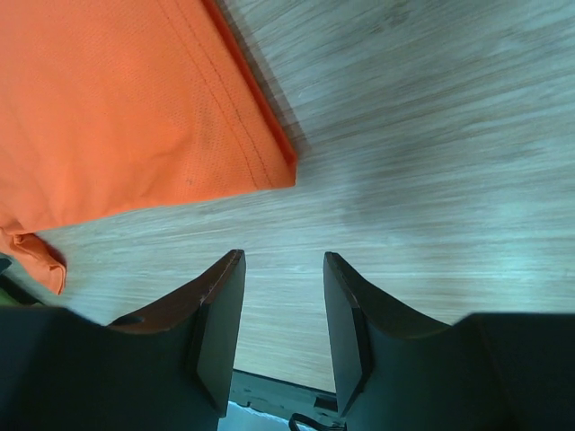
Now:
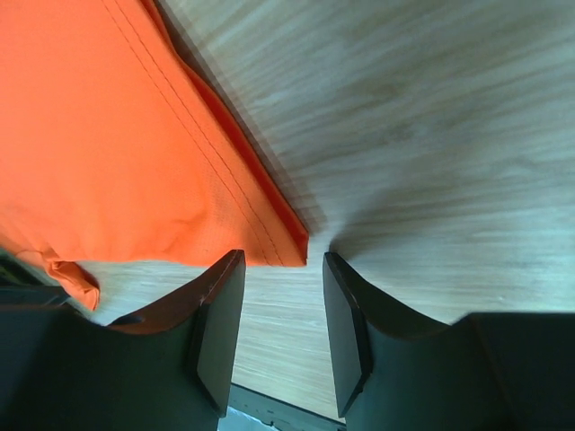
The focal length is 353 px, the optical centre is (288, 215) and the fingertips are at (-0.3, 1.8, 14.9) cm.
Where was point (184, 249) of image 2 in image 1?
[165, 186]
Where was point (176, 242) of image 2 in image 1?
[156, 181]
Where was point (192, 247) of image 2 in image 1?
[174, 182]
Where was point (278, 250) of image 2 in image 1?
[269, 172]
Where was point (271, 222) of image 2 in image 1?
[261, 138]
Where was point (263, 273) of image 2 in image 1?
[248, 213]
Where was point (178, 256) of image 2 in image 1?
[158, 197]
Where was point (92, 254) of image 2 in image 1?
[60, 217]
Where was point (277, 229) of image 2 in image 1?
[266, 146]
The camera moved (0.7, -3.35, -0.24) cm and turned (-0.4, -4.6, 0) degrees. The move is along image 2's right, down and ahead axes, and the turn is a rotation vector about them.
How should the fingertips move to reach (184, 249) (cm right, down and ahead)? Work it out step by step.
Match in image 1: (165, 186)
Lens distortion: small
Without the rotation = (165, 186) rotated by (0.4, 4.6, 0) degrees = (196, 184)
Parallax in y = 184 - 249 = -65 px
Pixels from centre = 184 - 215 = -31 px
Depth = (focal length · move down - pixels from centre · move ahead) / parallax = (353 · (-3.35) - (-31) · (-0.24)) / (-65) = (-1182.55 - 7.44) / (-65) = -1189.99 / (-65) = 18.3 cm
Right of the camera = (x - centre x) · depth / focal length = (184 - 288) · 18.3 / 353 = -5.4 cm
Down from the camera = (y - centre y) · depth / focal length = (249 - 215) · 18.3 / 353 = 1.8 cm
From the fingertips = (right, down, depth) - fingertips = (-5.4, 1.8, 18.3) - (-0.3, 1.8, 14.9) = (-5.1, 0.0, 3.4) cm
Would closing now pinch that exact spot? no
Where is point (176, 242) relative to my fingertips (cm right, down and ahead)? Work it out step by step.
Match in image 1: (156, 181)
Lens distortion: small
Without the rotation = (156, 181) rotated by (0.4, 4.6, 0) degrees = (187, 179)
Parallax in y = 179 - 242 = -63 px
Pixels from centre = 179 - 215 = -36 px
Depth = (focal length · move down - pixels from centre · move ahead) / parallax = (353 · (-3.35) - (-36) · (-0.24)) / (-63) = (-1182.55 - 8.64) / (-63) = -1191.19 / (-63) = 18.9 cm
Right of the camera = (x - centre x) · depth / focal length = (176 - 288) · 18.9 / 353 = -6.0 cm
Down from the camera = (y - centre y) · depth / focal length = (242 - 215) · 18.9 / 353 = 1.4 cm
From the fingertips = (right, down, depth) - fingertips = (-6.0, 1.4, 18.9) - (-0.3, 1.8, 14.9) = (-5.7, -0.4, 4.0) cm
Would closing now pinch that exact spot? no
